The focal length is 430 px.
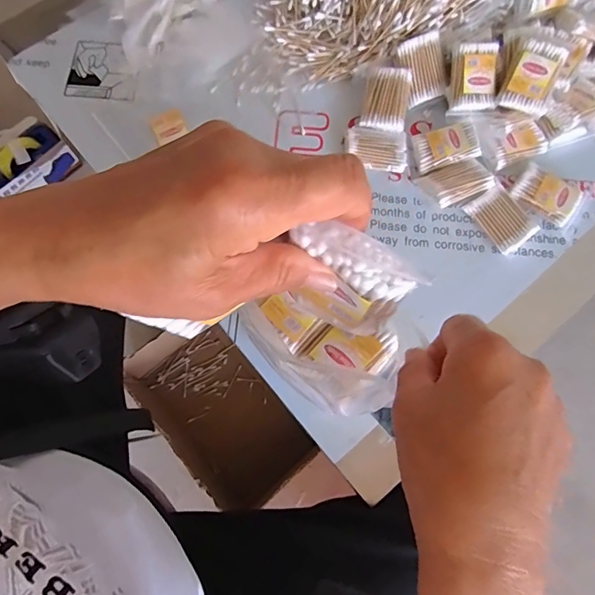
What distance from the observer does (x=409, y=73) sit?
527 mm

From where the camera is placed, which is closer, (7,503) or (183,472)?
(7,503)

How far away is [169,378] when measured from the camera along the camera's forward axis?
89.9 centimetres

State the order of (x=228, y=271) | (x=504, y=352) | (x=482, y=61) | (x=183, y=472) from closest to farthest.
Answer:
1. (x=228, y=271)
2. (x=504, y=352)
3. (x=482, y=61)
4. (x=183, y=472)

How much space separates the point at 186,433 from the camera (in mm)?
876

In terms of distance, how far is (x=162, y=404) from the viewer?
0.884 metres

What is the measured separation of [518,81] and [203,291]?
0.509m

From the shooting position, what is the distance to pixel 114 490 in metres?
0.351

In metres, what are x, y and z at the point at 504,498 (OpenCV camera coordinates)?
(0.080, 0.078, 0.167)

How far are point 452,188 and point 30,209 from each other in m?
0.459

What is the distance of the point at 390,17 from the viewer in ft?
1.742

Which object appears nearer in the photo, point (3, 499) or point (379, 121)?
point (3, 499)

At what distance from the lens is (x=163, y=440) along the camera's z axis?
737mm

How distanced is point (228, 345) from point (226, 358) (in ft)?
0.095

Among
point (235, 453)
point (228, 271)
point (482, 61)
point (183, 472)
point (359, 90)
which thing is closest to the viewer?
point (228, 271)

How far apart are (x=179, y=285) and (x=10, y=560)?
14.1cm

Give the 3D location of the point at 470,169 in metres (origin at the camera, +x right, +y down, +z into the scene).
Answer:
(0.207, -0.154, 0.518)

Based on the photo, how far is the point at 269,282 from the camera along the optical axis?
0.174 m

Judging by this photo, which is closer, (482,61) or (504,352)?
(504,352)

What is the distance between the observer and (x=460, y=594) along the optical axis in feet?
0.522

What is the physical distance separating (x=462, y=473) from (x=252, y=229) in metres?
0.126

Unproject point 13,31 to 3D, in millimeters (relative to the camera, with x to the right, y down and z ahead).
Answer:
(-402, -377, 612)

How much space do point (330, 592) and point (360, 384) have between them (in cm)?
13.9
